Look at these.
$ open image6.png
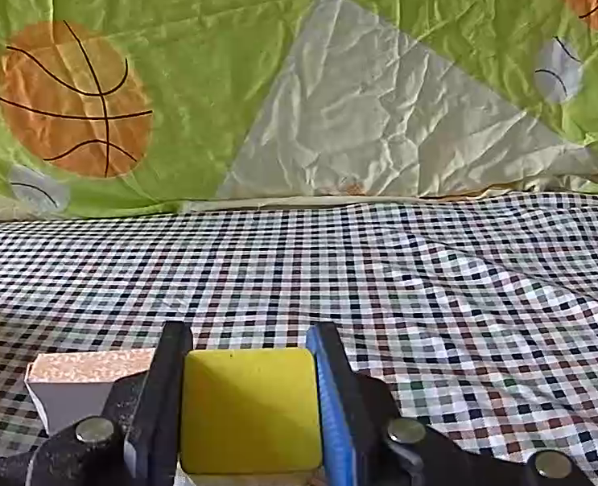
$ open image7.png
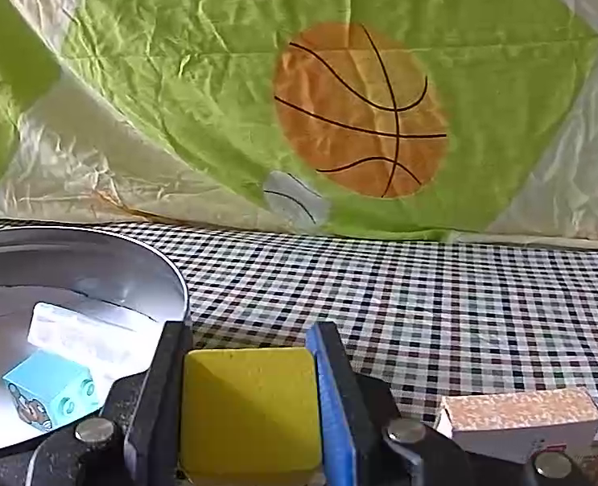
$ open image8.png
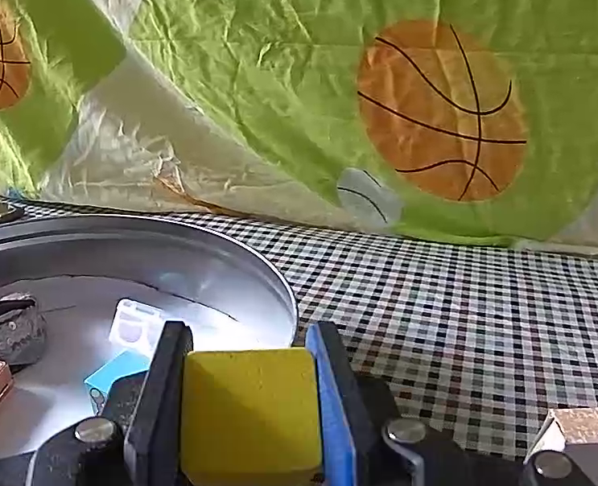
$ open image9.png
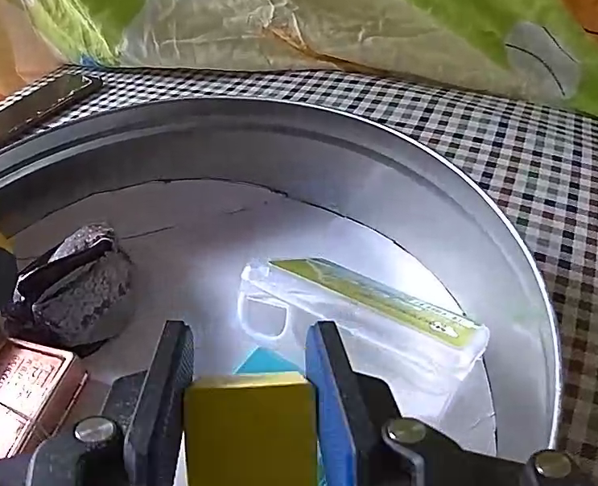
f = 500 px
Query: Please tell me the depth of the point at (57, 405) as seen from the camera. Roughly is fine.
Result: 6 inches
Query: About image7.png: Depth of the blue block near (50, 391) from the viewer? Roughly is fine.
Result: 8 inches
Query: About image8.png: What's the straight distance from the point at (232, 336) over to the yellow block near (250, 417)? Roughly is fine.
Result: 9 inches
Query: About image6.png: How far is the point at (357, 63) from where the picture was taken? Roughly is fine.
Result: 17 inches
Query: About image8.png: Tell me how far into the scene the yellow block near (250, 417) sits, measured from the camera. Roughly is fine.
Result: 4 inches
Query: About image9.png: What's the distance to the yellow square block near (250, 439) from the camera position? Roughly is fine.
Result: 4 inches
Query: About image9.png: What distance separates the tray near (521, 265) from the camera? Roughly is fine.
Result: 6 inches
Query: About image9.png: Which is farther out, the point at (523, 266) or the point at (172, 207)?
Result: the point at (172, 207)
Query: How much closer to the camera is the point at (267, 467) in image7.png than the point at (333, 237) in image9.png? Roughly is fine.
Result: 6 inches
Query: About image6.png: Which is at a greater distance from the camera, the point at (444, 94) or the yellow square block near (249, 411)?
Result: the point at (444, 94)
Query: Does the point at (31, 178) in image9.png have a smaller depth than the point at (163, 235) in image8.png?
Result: yes
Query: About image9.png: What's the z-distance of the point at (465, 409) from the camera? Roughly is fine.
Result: 6 inches
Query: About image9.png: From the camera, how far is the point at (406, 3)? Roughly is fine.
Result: 13 inches
